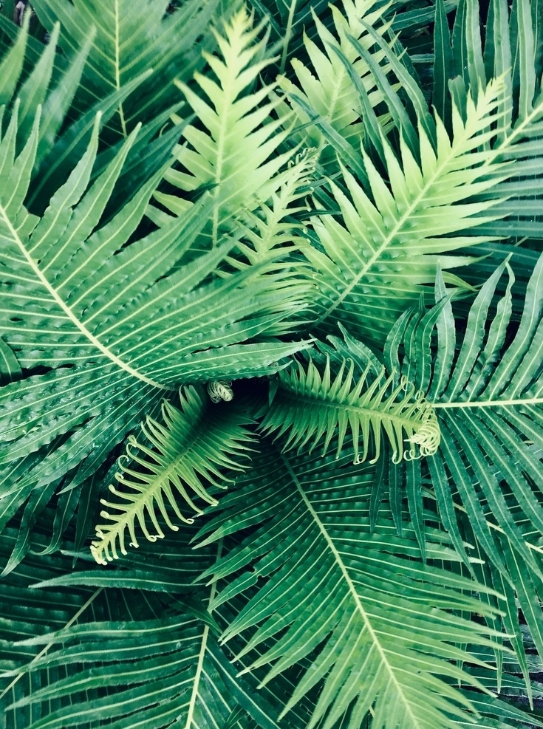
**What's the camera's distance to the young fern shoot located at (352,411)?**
71.9 cm, roughly.

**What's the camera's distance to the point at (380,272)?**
About 80.3 cm from the camera.

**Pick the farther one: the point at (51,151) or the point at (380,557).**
That's the point at (380,557).

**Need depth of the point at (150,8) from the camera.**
The depth is 67.7 cm.

